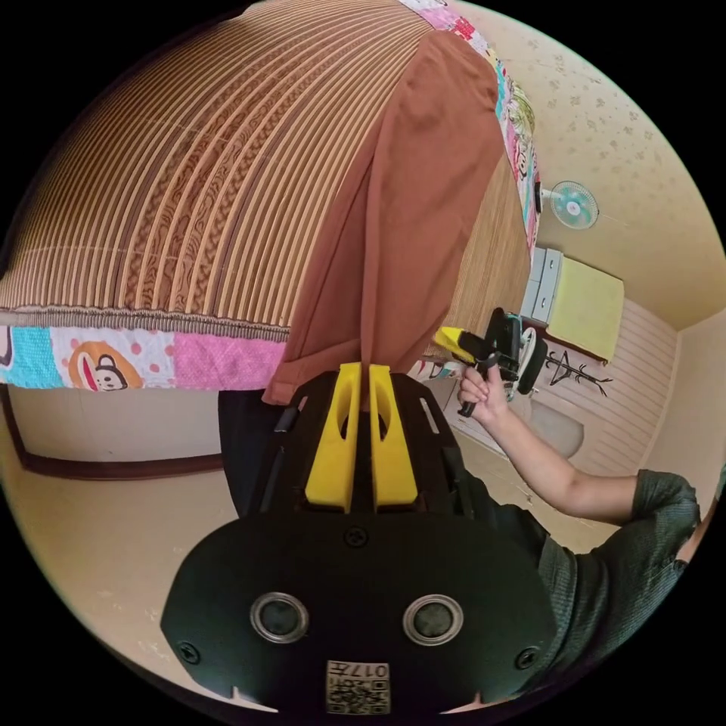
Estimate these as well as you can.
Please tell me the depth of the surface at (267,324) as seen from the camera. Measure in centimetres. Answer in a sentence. From where the picture was taken, the surface at (267,324) is about 20 centimetres away.
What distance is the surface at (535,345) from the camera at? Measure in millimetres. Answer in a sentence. The estimated depth of the surface at (535,345) from the camera is 993 millimetres.
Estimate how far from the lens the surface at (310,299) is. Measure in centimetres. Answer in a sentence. The surface at (310,299) appears at a camera distance of 21 centimetres.
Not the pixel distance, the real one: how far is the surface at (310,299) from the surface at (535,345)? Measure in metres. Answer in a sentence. Going straight from the surface at (310,299) to the surface at (535,345) covers 1.30 metres.
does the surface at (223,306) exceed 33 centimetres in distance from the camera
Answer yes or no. no
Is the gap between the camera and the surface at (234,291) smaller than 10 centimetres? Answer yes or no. no
